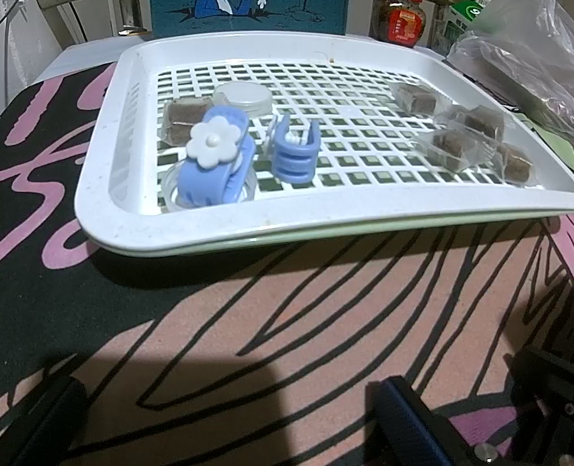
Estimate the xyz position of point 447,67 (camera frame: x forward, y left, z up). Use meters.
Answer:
(0.315, -0.177, 0.180)

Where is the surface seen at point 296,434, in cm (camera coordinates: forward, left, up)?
(9.9, -0.5, -6.4)

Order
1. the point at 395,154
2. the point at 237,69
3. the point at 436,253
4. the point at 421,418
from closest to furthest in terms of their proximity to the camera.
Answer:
the point at 421,418, the point at 436,253, the point at 395,154, the point at 237,69

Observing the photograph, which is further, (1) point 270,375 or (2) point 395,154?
(2) point 395,154

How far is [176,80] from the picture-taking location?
0.252 meters

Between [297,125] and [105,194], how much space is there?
5.19 inches

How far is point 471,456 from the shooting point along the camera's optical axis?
0.062 metres

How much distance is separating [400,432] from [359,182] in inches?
4.74

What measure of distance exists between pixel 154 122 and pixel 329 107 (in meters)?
0.120

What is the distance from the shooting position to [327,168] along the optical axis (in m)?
0.179

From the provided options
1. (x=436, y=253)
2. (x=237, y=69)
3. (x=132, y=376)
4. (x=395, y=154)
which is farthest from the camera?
(x=237, y=69)

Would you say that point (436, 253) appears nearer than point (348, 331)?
No

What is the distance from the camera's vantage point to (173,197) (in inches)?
5.77

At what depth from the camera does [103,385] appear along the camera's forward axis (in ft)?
0.327

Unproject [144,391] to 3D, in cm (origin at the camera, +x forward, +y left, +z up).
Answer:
(10.1, 4.7, -5.3)

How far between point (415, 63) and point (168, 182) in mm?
318

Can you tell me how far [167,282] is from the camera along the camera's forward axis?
0.134 m

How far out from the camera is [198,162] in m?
0.130

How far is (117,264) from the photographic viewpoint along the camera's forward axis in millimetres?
136

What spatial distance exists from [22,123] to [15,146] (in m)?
0.041

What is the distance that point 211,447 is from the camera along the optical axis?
92 millimetres

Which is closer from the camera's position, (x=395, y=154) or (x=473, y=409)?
(x=473, y=409)

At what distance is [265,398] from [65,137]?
8.60 inches
